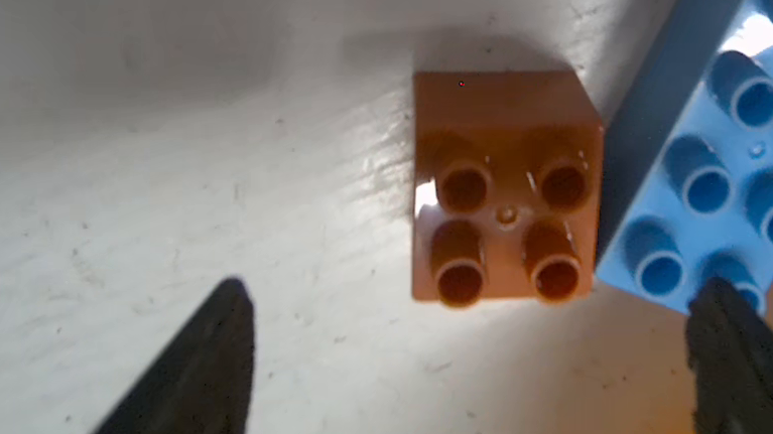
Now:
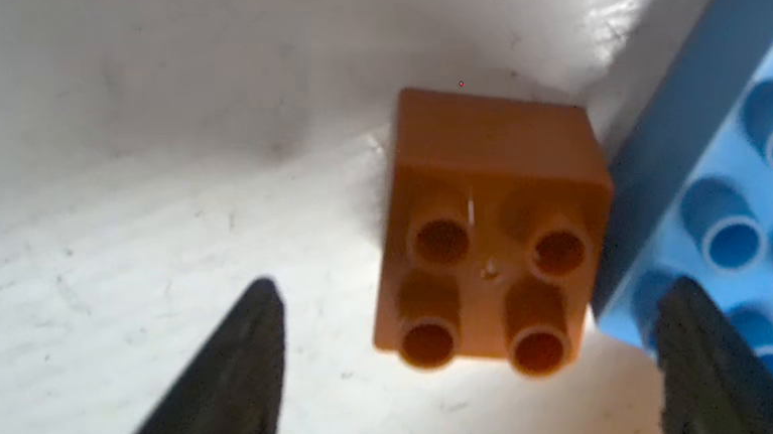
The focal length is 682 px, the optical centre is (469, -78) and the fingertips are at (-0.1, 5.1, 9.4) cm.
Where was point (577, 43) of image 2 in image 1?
[547, 21]
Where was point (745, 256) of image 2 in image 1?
[718, 201]
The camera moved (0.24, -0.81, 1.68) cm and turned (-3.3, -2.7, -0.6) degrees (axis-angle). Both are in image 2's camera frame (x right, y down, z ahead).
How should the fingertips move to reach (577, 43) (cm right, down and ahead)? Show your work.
Same point in image 1: (547, 21)
Lens distortion: small
Corrected for the turn = (547, 21) rotated by (3.3, 2.7, 0.6) degrees = (578, -17)
Parallax in y = -17 − 43 = -60 px
Pixels from centre = -17 − (-78) = 61 px
Depth = (focal length × move down − pixels from centre × move ahead) ÷ parallax = (682 × (-0.81) − 61 × 1.68) ÷ (-60) = (-552.42 − 102.48) ÷ (-60) = -654.9 ÷ (-60) = 10.9 cm
Right of the camera = (x − centre x) × depth ÷ focal length = (577 − 469) × 10.9 ÷ 682 = 1.7 cm
Down from the camera = (y − centre y) × depth ÷ focal length = (43 − (-78)) × 10.9 ÷ 682 = 1.9 cm
From the fingertips = (right, down, depth) − fingertips = (1.7, 1.9, 10.9) − (-0.1, 5.1, 9.4) = (1.8, -3.2, 1.5) cm
Between the fingers? no
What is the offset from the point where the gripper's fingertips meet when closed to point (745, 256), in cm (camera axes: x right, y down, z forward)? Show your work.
Same point in image 1: (718, 201)
Lens distortion: small
Corrected for the turn = (718, 201) rotated by (3.3, 2.7, 0.6) degrees = (746, 163)
Parallax in y = 163 − 256 = -93 px
Pixels from centre = 163 − (-78) = 241 px
Depth = (focal length × move down − pixels from centre × move ahead) ÷ parallax = (682 × (-0.81) − 241 × 1.68) ÷ (-93) = (-552.42 − 404.88) ÷ (-93) = -957.3 ÷ (-93) = 10.3 cm
Right of the camera ≈ 4.2 cm
Down from the camera ≈ 4.7 cm
From the fingertips = (right, down, depth) − fingertips = (4.2, 4.7, 10.3) − (-0.1, 5.1, 9.4) = (4.3, -0.4, 0.9) cm
Between the fingers? maybe
